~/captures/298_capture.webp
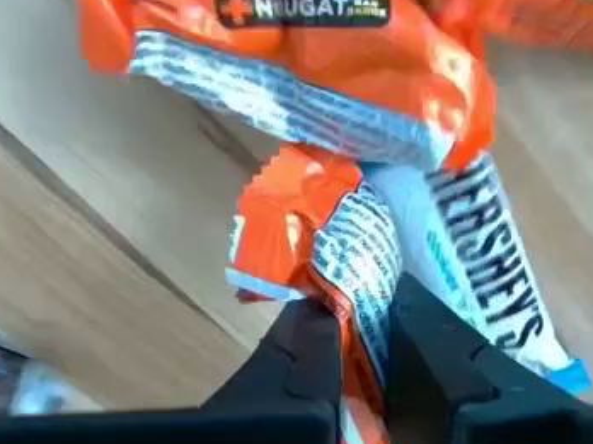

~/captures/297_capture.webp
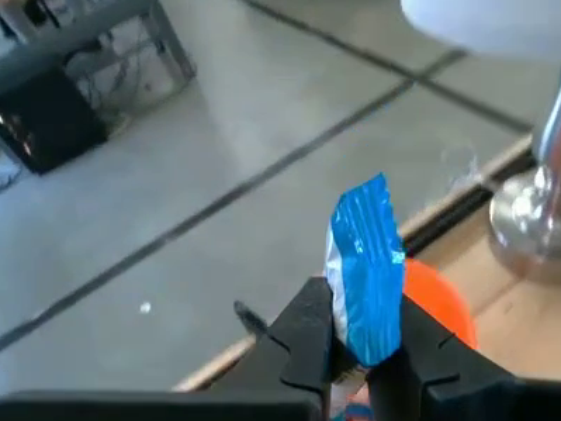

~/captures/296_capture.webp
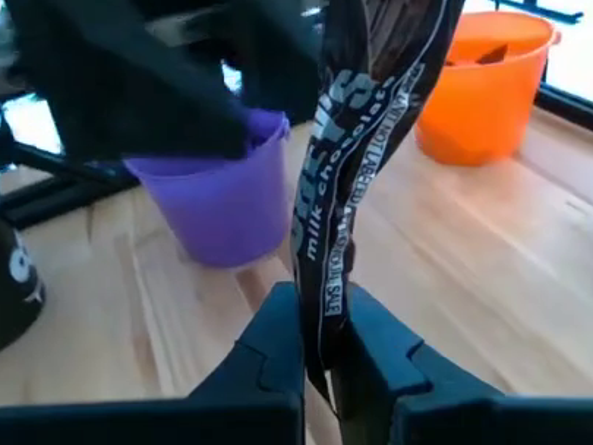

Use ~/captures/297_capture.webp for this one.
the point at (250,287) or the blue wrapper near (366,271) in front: blue wrapper near (366,271)
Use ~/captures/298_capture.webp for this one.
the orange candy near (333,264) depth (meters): 0.087
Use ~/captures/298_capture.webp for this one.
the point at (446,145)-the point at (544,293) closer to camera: point at (446,145)
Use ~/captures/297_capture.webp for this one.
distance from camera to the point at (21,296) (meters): 2.135
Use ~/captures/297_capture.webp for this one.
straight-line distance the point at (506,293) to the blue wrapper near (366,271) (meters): 0.428
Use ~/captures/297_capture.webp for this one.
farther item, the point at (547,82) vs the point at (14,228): point at (14,228)
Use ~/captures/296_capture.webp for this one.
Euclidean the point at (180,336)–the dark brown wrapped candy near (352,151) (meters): 0.352
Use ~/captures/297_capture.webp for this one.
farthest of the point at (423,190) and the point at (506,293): point at (423,190)
